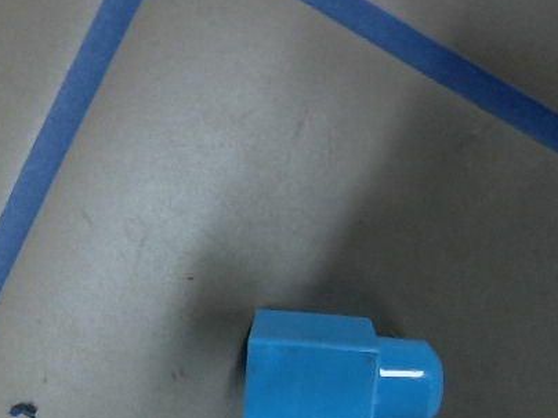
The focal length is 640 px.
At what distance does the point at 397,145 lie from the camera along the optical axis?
196mm

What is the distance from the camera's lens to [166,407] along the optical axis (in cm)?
21.0

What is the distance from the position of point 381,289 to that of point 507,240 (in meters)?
0.04

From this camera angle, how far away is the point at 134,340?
0.21m

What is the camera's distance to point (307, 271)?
20.2 cm

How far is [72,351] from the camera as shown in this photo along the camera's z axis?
209 mm

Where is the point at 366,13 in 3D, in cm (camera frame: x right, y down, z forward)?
(2.6, -5.8, 19.1)

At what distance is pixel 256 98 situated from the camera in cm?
19.7

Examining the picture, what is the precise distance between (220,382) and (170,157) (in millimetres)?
74

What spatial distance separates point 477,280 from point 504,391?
0.04 m

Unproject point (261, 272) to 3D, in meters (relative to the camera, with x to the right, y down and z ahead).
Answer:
(-0.005, 0.020, 0.203)

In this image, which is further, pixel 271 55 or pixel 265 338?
pixel 271 55

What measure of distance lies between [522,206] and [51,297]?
151 mm

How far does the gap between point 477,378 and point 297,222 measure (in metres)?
0.08

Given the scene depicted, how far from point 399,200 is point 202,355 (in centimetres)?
8.1

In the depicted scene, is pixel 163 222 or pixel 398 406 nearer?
pixel 398 406

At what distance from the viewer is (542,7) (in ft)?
0.62

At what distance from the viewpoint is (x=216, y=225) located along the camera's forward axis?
20.2cm

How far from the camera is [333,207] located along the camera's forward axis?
0.20 metres

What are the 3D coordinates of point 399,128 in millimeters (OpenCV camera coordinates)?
(37, -24, 195)
